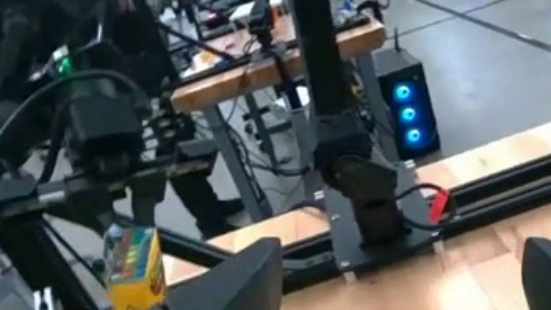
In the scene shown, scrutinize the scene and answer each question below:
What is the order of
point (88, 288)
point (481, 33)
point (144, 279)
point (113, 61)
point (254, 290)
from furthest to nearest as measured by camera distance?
point (481, 33), point (88, 288), point (113, 61), point (144, 279), point (254, 290)

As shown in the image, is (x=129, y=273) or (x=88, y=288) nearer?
(x=129, y=273)

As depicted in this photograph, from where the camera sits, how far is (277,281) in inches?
4.03

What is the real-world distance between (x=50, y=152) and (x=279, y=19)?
178.1 centimetres

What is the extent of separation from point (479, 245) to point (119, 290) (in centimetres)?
36.2

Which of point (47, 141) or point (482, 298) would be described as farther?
point (47, 141)

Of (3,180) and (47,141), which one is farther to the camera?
(47,141)

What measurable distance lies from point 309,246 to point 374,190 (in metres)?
0.131

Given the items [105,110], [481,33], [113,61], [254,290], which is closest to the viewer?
[254,290]

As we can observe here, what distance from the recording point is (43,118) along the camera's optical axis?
1.696 ft

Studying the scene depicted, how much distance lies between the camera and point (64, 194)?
0.477m

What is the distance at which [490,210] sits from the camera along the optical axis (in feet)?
1.808

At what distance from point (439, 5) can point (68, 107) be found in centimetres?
499.6

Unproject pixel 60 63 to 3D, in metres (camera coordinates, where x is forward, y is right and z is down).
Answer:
(0.517, -0.197, -0.085)

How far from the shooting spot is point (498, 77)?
297.5 centimetres

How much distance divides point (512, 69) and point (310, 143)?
2.893 metres

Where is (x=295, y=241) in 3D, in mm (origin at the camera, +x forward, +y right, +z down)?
(683, 28, 116)

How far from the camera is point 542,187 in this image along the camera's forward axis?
1.809ft

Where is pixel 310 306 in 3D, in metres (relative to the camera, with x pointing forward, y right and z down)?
(0.552, 0.040, 0.165)

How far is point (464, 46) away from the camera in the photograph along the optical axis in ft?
12.029

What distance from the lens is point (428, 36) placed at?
4.164 metres

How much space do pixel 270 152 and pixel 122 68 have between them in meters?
2.316

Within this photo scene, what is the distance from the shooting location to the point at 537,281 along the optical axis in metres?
0.091
